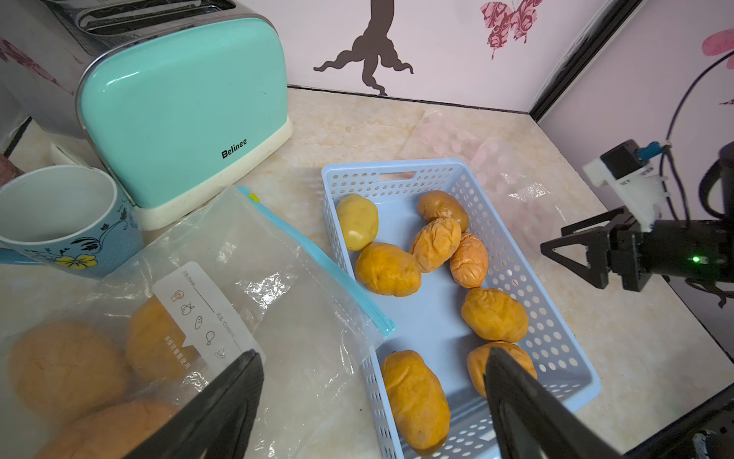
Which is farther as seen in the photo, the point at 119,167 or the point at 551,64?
the point at 551,64

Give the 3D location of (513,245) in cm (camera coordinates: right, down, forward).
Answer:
(20.7, 3.4, 37.1)

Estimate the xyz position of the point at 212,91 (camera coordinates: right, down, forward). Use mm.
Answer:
(-176, -134, 286)

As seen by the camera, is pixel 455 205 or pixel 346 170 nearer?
pixel 346 170

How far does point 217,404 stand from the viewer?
0.071 meters

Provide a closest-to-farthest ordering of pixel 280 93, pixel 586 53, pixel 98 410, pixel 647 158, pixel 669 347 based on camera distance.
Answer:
1. pixel 98 410
2. pixel 647 158
3. pixel 280 93
4. pixel 669 347
5. pixel 586 53

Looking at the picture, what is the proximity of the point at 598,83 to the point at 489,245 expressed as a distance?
0.698 metres

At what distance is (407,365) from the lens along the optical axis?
0.271 m

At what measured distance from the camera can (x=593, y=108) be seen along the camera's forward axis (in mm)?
748

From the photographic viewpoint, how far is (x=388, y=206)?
44.5 centimetres

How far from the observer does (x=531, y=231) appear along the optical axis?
516mm

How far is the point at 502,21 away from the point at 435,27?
183mm

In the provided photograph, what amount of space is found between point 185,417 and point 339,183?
1.061ft

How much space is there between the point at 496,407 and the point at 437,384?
0.204 m

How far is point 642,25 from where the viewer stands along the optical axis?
64.1 centimetres

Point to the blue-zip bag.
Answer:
(277, 286)

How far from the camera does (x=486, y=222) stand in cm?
41.0

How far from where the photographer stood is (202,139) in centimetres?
30.6
